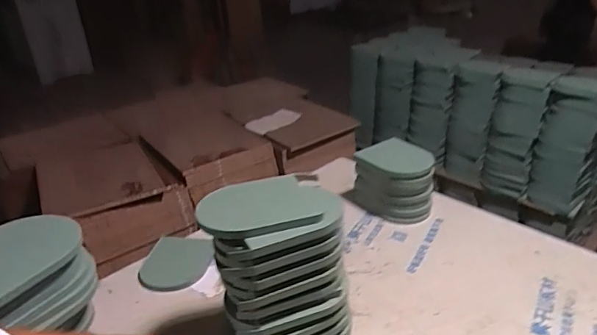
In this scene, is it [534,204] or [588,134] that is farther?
[534,204]

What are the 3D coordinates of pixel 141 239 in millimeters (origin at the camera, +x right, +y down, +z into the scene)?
(-485, 221, 1475)

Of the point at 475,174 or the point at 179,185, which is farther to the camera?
the point at 475,174

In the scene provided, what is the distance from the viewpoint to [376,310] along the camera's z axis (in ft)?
3.039

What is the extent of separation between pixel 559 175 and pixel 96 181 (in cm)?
159.3

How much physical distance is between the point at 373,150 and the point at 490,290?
425 millimetres

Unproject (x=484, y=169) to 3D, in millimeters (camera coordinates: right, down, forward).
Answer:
(697, 7, 1794)

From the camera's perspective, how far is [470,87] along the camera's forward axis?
169.3 cm

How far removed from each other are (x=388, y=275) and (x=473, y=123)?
94.6 cm

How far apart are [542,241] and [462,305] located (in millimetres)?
272

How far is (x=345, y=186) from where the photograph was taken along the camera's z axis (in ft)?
4.380

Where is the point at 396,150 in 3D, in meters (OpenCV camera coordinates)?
(0.242, -0.043, 1.179)

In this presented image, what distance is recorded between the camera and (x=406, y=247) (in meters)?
1.082

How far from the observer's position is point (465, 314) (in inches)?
35.49

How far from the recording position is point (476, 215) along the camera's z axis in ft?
3.804

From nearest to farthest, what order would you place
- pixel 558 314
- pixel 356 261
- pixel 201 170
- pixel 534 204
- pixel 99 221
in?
pixel 558 314 → pixel 356 261 → pixel 99 221 → pixel 201 170 → pixel 534 204

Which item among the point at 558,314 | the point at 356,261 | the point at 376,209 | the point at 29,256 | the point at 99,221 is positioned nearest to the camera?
the point at 29,256

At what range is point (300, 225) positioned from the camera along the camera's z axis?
69.9 cm

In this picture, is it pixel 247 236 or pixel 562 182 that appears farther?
pixel 562 182

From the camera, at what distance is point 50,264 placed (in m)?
0.588

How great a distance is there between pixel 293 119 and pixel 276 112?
0.069 metres

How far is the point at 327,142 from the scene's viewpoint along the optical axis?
1.713 meters

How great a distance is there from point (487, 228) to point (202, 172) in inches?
34.89
